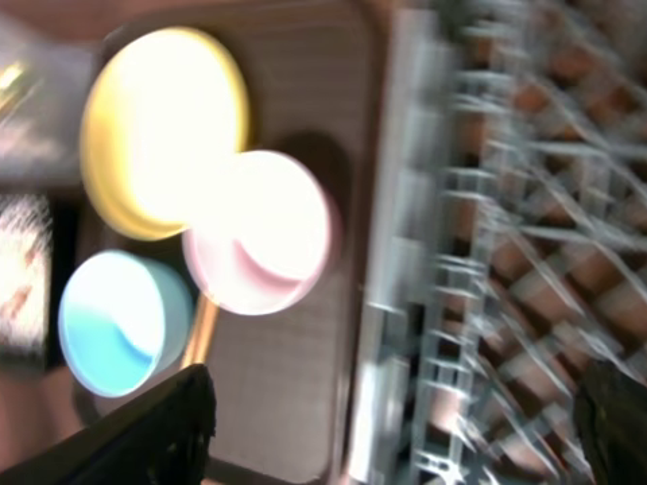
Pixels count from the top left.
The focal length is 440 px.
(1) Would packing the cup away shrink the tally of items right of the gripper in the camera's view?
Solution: no
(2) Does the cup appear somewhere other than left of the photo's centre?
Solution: no
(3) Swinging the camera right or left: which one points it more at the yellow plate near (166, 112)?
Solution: left
